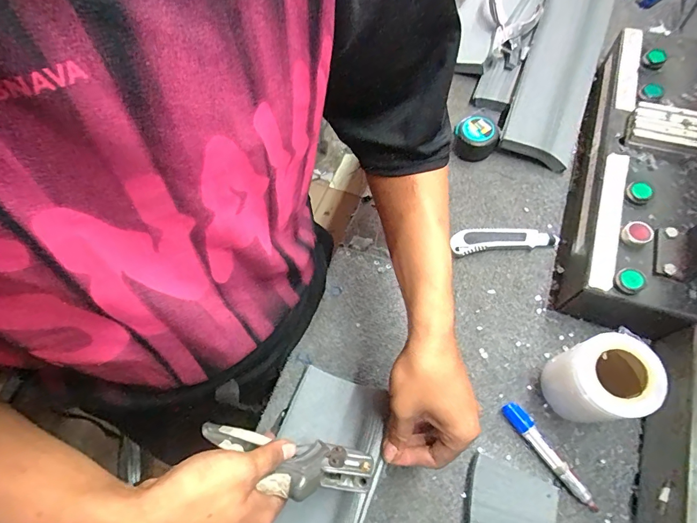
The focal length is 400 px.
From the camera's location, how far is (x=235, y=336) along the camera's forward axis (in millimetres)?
338

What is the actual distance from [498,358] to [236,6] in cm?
45.6

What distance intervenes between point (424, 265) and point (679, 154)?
0.383m

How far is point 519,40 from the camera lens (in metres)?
0.682

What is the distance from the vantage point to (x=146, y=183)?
0.713ft

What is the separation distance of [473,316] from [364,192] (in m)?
0.243

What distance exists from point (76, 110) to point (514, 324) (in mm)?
495

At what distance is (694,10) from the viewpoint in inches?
26.47

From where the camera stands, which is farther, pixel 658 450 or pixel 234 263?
pixel 658 450

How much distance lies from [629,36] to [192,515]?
0.832 meters

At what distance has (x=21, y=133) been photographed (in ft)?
0.560

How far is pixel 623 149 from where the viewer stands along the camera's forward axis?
1.646 ft

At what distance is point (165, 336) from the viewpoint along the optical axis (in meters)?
0.287

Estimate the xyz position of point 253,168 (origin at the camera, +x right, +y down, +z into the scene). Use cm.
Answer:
(-6.1, -6.0, 25.9)

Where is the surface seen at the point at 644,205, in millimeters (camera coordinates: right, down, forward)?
(348, -66, 470)

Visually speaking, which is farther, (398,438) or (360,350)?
(360,350)

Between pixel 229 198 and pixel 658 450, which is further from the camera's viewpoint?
pixel 658 450

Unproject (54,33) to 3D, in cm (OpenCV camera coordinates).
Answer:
(-11.8, -9.1, 16.0)

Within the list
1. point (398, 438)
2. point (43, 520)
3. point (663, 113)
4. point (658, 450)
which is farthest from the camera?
point (663, 113)

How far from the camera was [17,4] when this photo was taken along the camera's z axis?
15.0cm

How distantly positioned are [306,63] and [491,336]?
0.395 meters

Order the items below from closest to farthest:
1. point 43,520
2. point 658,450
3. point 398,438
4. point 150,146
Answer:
point 150,146 < point 43,520 < point 398,438 < point 658,450

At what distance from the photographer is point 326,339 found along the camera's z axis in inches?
20.53
